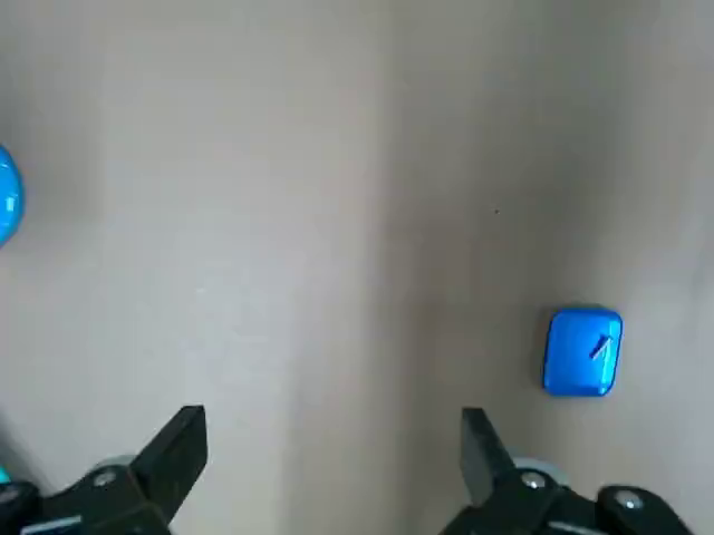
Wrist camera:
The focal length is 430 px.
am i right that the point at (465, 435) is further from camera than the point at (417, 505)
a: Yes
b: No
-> b
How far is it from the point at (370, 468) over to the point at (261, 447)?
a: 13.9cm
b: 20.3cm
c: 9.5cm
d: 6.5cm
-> a
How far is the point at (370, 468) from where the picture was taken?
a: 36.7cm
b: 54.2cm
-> b
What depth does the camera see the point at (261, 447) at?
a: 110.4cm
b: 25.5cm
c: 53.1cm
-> c
